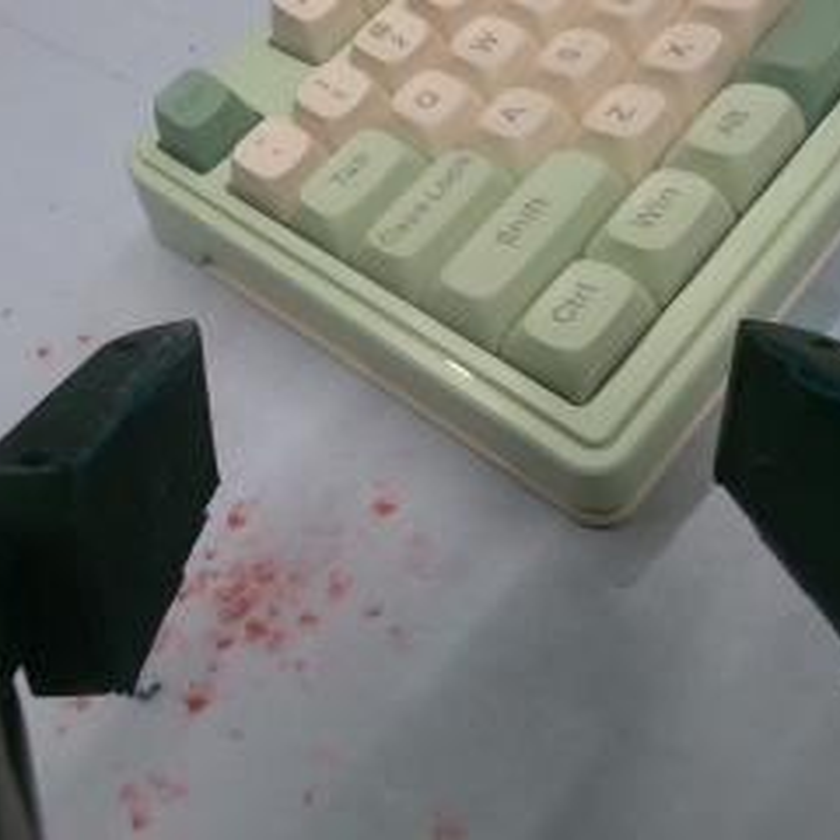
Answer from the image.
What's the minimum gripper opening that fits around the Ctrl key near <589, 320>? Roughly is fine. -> I'd estimate 2cm.
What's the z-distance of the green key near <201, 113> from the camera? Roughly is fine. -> The green key near <201, 113> sits about 17cm away.
